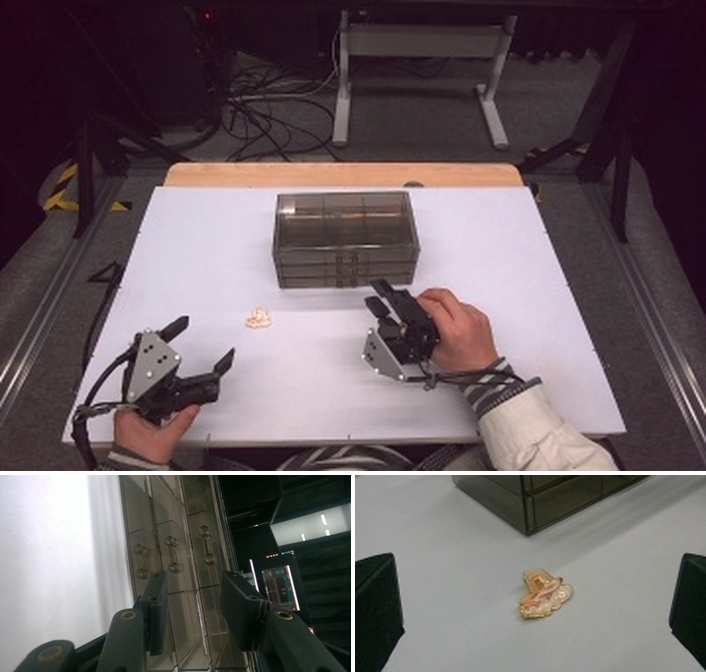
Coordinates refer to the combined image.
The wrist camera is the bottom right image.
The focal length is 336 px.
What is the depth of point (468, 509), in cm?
31.7
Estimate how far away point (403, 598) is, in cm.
23.8
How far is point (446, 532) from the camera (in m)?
0.293
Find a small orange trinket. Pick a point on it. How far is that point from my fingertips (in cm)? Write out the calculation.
Where the fingertips would meet: pixel (543, 592), depth ~ 11.2 cm
Small orange trinket: pixel (543, 595), depth ~ 21.2 cm
Forward = object depth - fingertip depth = 21.2 - 11.2 = 10.0 cm
Right of the fingertips ~ 0.9 cm
Down from the fingertips ~ 0.4 cm
Total distance = sqrt(forward**2 + right**2 + down**2) = sqrt(10.0**2 + 0.9**2 + 0.4**2) = 10.0 cm
